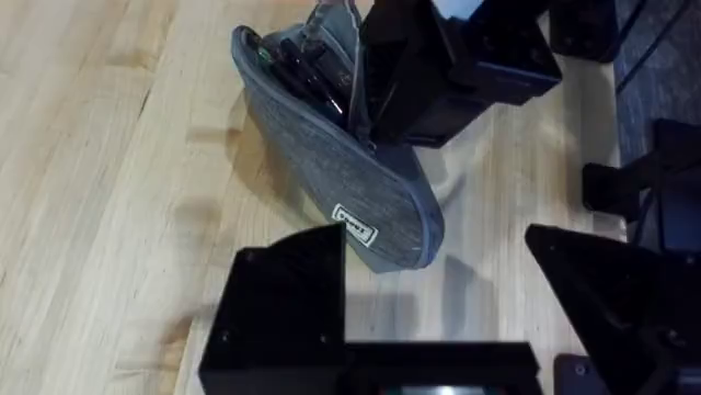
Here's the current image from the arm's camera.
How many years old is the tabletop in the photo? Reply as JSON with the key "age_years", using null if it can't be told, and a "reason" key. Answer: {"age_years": null, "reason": "A photo can't show how old the tabletop is."}
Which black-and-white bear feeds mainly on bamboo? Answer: The giant panda
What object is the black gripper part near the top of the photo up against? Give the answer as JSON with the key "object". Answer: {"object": "grey fabric pouch"}
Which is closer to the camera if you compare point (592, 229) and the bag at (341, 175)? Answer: The bag at (341, 175)
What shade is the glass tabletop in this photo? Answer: The tabletop isn't glass; it looks like light-coloured wood.
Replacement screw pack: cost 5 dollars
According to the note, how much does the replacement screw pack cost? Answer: The replacement screw pack costs 5 dollars.
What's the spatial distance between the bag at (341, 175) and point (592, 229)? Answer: 9.5 inches
